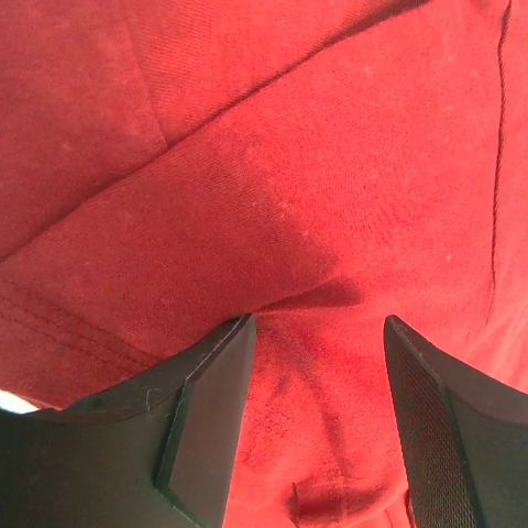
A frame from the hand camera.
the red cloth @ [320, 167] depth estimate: 12.5 cm.
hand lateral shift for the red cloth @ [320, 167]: Right: 0.2 cm.
